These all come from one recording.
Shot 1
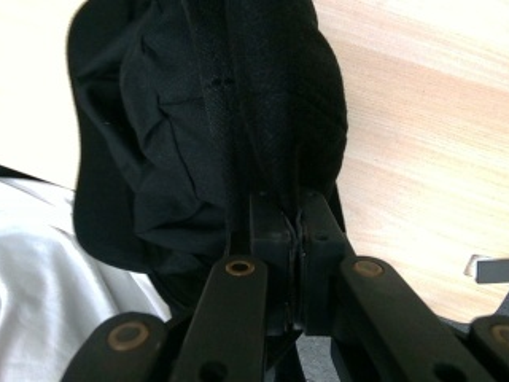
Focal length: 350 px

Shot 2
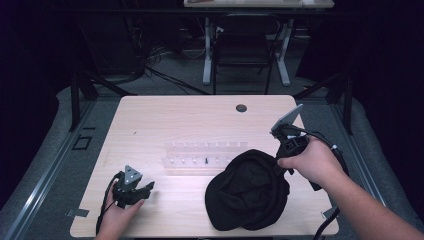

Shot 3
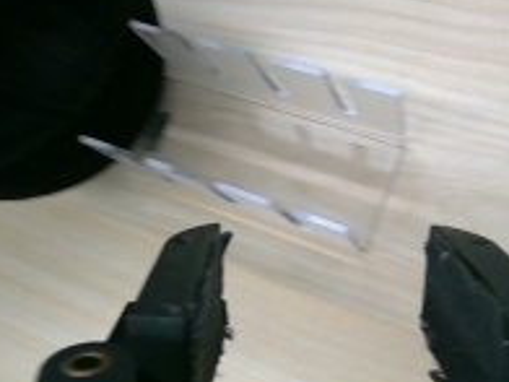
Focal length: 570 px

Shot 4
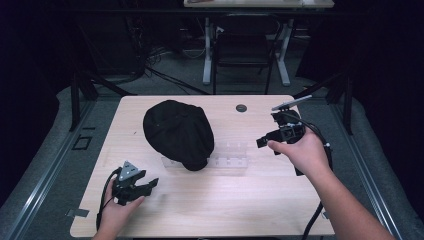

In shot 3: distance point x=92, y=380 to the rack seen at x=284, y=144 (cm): 26.9
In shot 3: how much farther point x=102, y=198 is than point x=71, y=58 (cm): 11.0
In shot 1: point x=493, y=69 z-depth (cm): 24.6
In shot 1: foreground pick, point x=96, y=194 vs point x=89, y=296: point x=96, y=194
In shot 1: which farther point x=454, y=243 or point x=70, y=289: point x=70, y=289
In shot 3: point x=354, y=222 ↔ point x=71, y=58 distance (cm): 16.2
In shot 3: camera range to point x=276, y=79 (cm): 30.2
